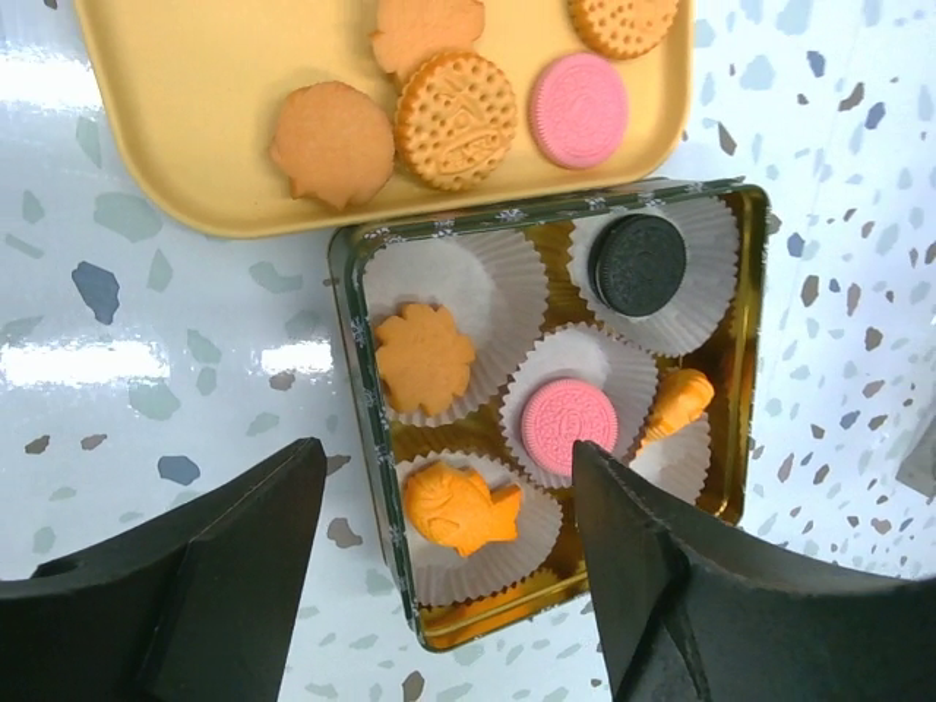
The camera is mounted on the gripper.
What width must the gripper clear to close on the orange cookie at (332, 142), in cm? approximately 4 centimetres
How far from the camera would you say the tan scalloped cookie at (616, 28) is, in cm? approximately 22 centimetres
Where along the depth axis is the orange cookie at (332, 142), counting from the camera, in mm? approximately 190 millimetres
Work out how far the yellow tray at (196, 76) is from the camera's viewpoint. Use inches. approximately 7 inches
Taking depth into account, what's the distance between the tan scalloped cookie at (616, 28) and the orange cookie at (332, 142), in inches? approximately 5 inches
